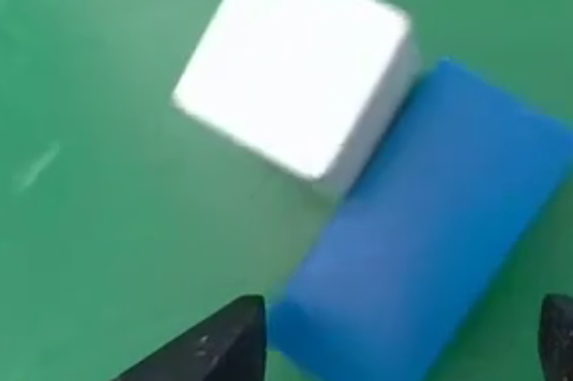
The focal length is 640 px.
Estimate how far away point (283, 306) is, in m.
0.116
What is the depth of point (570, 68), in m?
0.124
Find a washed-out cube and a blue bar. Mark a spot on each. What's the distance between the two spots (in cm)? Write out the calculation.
Washed-out cube: at (297, 64), depth ≈ 10.1 cm
Blue bar: at (425, 237), depth ≈ 11.2 cm
Difference in the image plane ≈ 3.5 cm
Depth difference = 11.2 − 10.1 = 1.1 cm
Total distance = √(difference in the image plane² + depth difference²) = √(3.5² + 1.1²) = 3.7 cm
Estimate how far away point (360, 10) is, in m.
0.101
